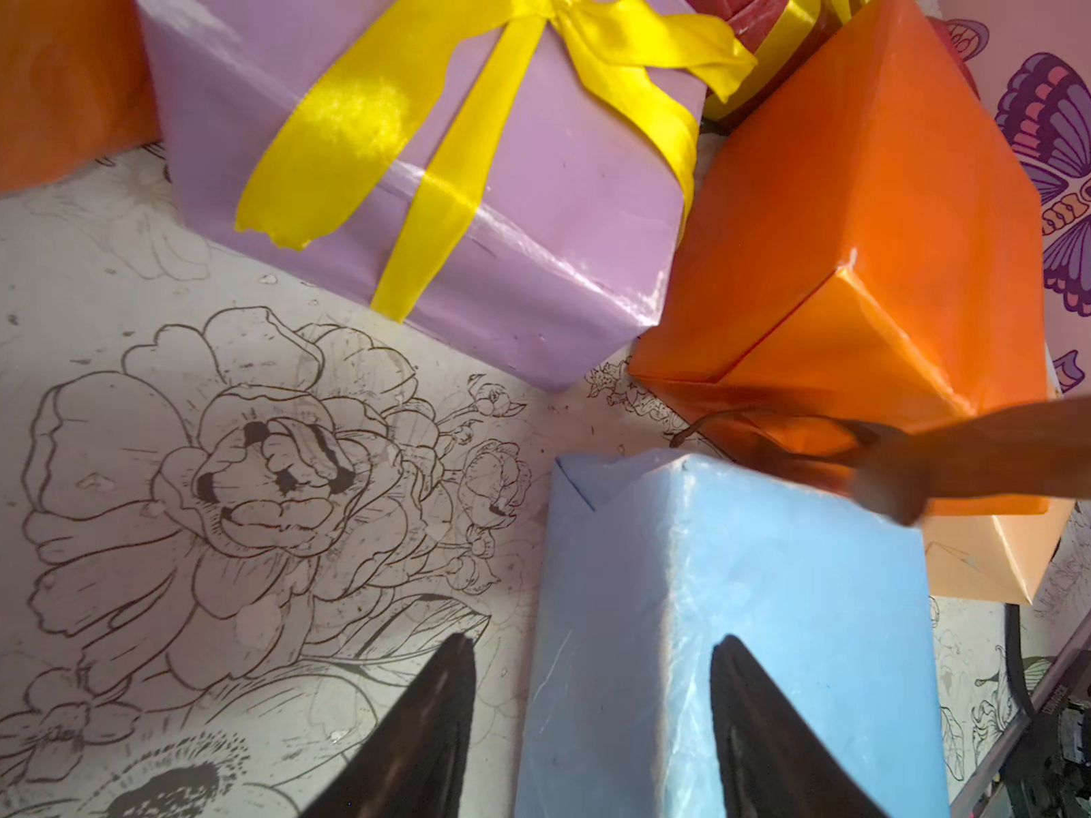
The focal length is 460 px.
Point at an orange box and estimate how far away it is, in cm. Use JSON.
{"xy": [853, 302], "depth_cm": 13.6}
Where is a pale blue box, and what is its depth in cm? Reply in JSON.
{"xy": [694, 549], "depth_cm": 12.0}
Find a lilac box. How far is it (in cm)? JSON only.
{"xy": [548, 285], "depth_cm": 12.7}
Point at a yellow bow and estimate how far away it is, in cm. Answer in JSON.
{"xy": [362, 112], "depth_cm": 10.0}
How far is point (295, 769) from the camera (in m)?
0.133
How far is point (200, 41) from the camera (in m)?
0.090
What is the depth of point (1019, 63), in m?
0.565
